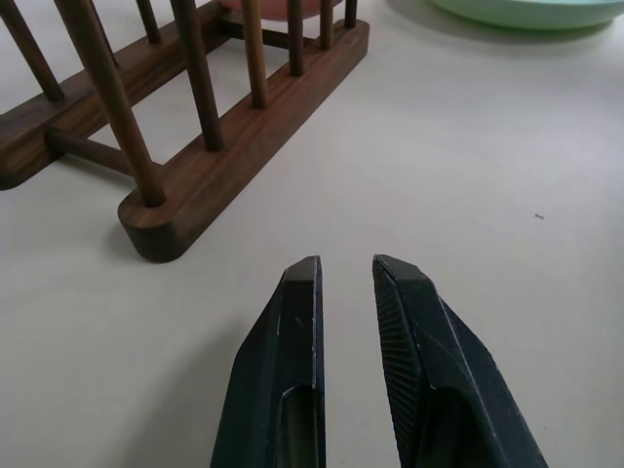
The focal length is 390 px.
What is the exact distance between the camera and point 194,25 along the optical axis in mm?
126

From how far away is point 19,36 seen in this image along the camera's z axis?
0.16 m

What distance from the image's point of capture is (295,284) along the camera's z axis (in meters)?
0.08

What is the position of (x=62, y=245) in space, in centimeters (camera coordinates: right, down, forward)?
(-9.8, 0.4, 14.9)

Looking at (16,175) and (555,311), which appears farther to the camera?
(16,175)

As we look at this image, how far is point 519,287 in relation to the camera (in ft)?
0.45

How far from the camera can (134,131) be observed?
117 millimetres

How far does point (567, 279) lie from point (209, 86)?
0.490ft

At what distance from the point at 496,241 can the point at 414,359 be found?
106 mm

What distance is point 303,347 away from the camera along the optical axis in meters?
0.06

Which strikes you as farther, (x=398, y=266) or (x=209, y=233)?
(x=209, y=233)

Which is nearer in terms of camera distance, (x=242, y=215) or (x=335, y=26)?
(x=242, y=215)

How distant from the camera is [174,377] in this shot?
4.53 inches

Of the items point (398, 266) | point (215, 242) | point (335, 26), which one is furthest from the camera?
point (335, 26)

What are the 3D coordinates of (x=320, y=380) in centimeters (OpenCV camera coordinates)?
(0.1, 2.3, 6.1)

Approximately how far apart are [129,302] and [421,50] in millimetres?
242

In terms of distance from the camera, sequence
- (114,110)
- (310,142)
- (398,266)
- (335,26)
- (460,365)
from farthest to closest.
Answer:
(335,26)
(310,142)
(114,110)
(398,266)
(460,365)

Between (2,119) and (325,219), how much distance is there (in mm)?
157

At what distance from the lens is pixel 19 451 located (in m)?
0.10

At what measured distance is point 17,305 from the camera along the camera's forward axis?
5.15 inches

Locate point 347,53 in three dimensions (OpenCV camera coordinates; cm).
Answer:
(2.1, -11.1, 23.2)

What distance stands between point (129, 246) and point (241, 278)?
0.158 ft
